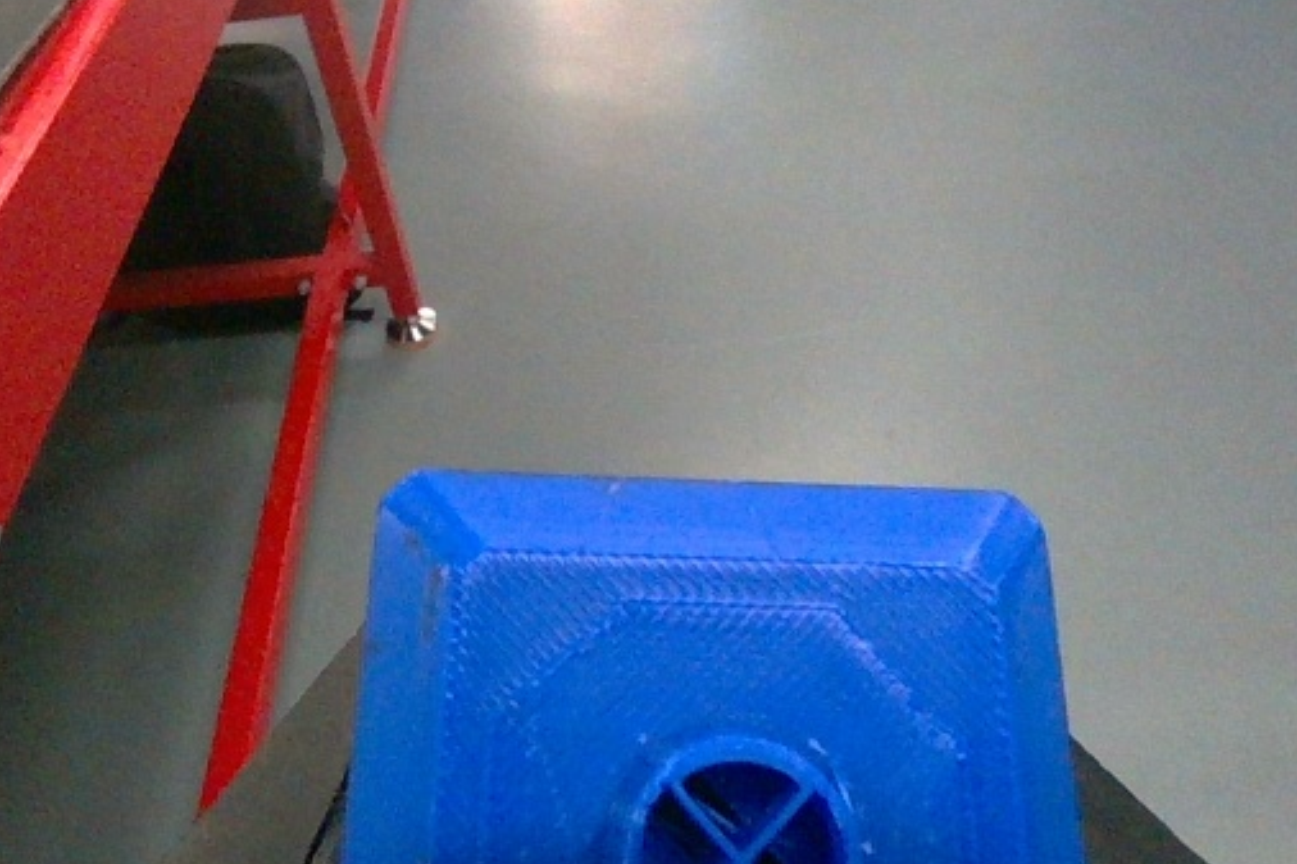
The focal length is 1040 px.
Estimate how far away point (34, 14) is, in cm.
65.1
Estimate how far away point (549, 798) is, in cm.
6.1
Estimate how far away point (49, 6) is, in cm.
65.9
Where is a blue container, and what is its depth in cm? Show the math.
Location: (683, 724)
Edges: (360, 719), (1065, 719)
Size in pixels = 1065 - 360 = 705 px
Real size ≈ 4.6 cm
Distance = focal length × real size / size in pixels = 1040 × 4.6 / 705 = 6.8 cm
